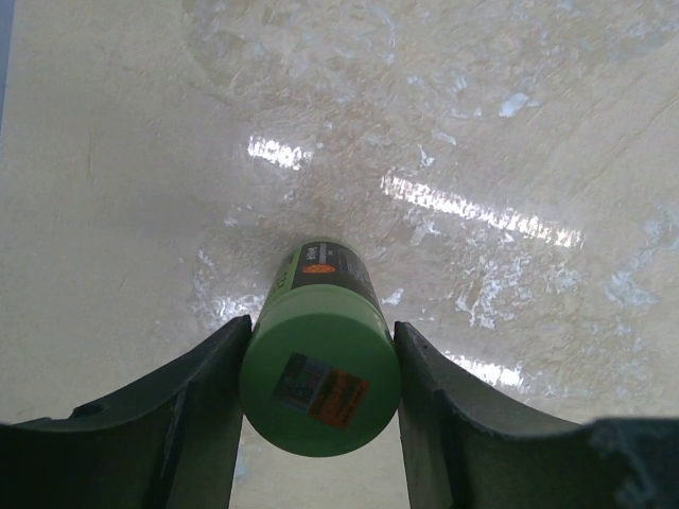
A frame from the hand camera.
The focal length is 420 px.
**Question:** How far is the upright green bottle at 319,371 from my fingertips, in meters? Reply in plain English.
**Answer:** The upright green bottle at 319,371 is located 0.028 m from the end effector's fingertips.

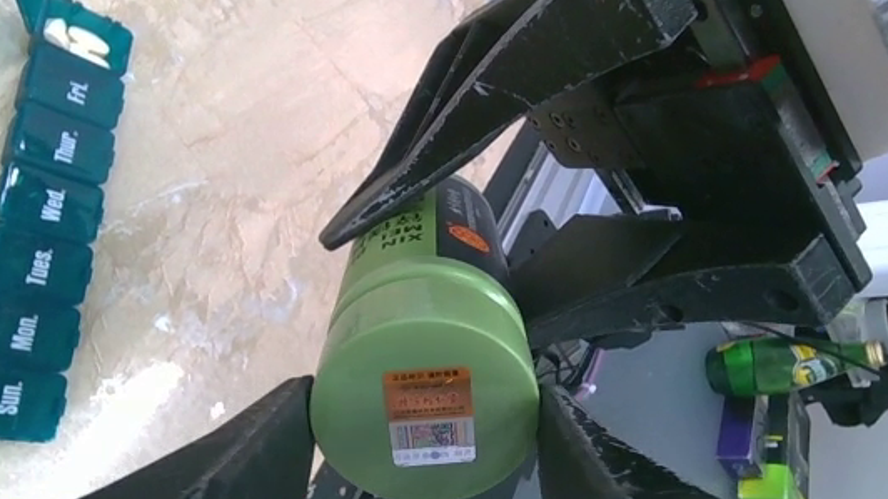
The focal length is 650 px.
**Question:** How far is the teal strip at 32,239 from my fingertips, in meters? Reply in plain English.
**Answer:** The teal strip at 32,239 is located 0.214 m from the end effector's fingertips.

